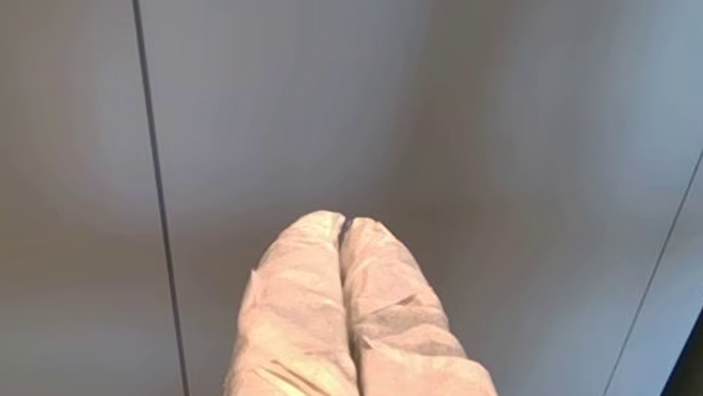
- how far away is the point at (590,192) from the camera in this shot
Tell me briefly.
- From the viewpoint of this photo, the point at (590,192) is 0.817 metres away.
- how far away is the point at (460,110) from the camera in this shot
Tell me briefly.
- From the viewpoint of this photo, the point at (460,110) is 0.735 metres away.
- how far away is the point at (162,190) from the camera in this shot
Tell me briefly.
- From the viewpoint of this photo, the point at (162,190) is 0.741 metres away.
- how far away is the point at (423,138) from the camera in this shot
Tell me briefly.
- From the viewpoint of this photo, the point at (423,138) is 0.747 metres away.
- how far away is the point at (44,3) from the camera in this shot
Tell me briefly.
- From the viewpoint of this photo, the point at (44,3) is 0.619 metres away.
